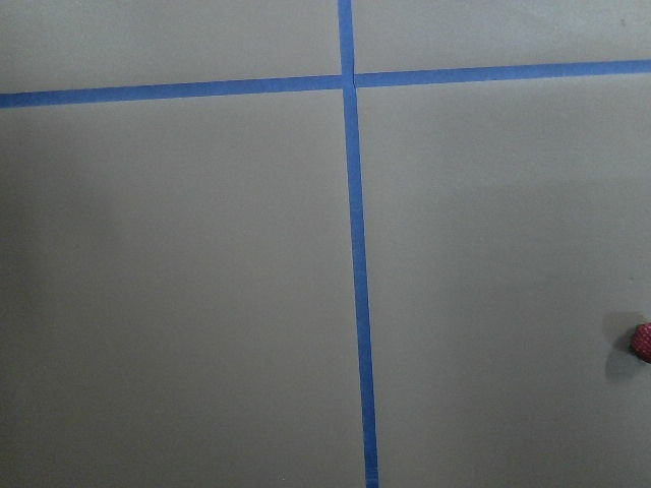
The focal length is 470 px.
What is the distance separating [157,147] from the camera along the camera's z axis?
1.115ft

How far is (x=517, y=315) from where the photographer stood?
1.169 feet

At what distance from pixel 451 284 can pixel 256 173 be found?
16.5 cm

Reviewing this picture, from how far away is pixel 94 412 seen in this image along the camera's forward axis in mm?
350

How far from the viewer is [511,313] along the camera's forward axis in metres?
0.356

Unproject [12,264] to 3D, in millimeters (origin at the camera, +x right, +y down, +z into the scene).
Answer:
(-227, 13, 341)

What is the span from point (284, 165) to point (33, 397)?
0.252 m

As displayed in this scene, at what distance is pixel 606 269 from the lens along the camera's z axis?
0.356 metres

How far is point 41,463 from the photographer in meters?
0.351

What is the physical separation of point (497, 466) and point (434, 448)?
0.168 feet

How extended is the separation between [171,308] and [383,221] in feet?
0.554

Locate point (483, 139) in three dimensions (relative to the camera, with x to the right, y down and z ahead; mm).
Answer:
(116, -78, 347)

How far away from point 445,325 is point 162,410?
220 mm

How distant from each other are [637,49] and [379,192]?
218mm

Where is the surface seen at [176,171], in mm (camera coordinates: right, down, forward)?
(-108, -54, 341)

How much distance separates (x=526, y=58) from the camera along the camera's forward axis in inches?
13.56

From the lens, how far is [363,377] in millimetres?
355

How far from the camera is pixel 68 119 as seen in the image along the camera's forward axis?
0.337 m
